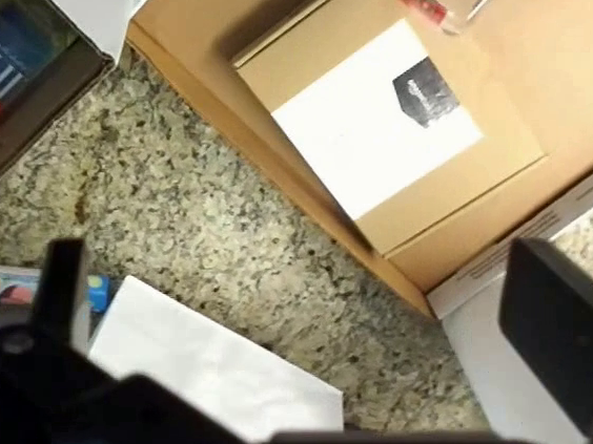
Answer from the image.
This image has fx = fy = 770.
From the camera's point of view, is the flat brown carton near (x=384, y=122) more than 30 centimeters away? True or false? True
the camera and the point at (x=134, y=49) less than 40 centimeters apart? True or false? False
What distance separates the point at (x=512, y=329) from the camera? ~16.9 centimeters
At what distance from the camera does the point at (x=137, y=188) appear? ~68.8 centimeters
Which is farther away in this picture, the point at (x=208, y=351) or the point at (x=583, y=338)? The point at (x=208, y=351)
